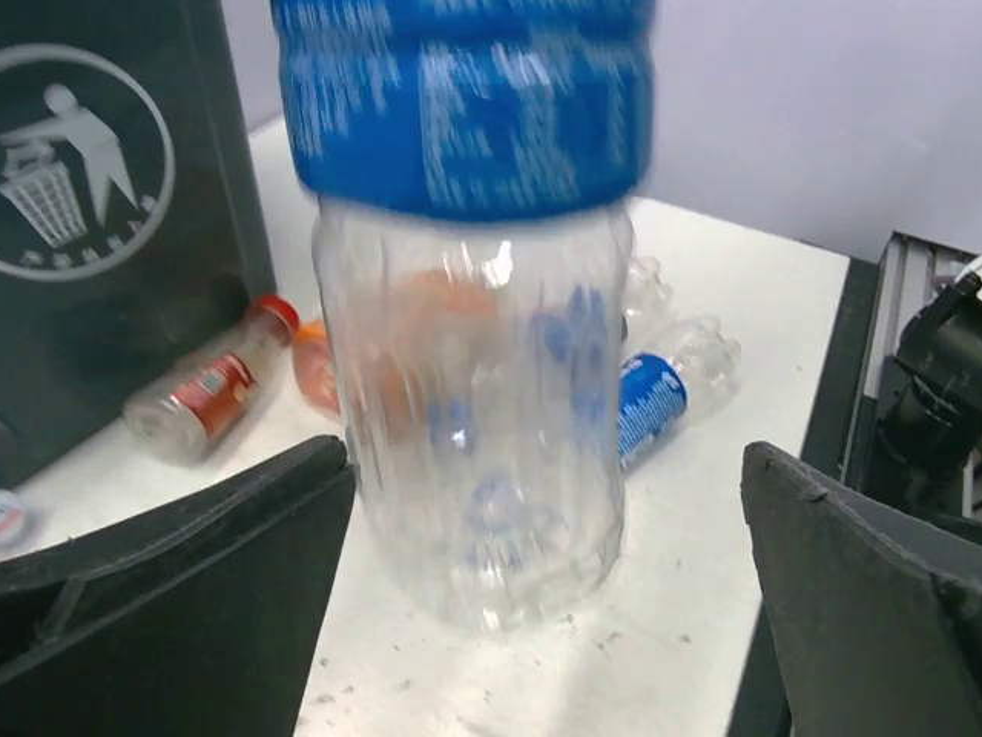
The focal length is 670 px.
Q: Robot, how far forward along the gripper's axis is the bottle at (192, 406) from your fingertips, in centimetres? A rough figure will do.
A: About 18 cm along the axis.
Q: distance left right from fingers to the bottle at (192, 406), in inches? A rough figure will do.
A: It's 10 in left.
